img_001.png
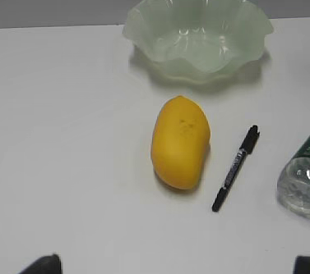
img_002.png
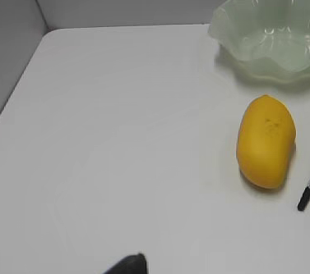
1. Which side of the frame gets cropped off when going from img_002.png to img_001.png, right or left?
left
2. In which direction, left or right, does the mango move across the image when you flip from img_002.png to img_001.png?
left
